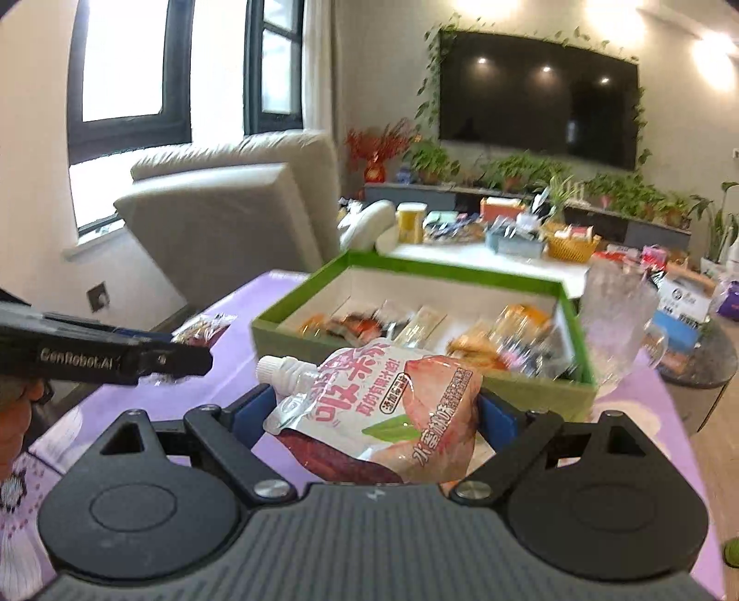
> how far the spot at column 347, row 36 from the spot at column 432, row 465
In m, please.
~2.86 m
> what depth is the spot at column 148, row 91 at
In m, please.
~1.01 m
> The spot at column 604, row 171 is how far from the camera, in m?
~1.98 m
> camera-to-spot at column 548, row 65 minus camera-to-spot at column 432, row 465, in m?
~1.66 m
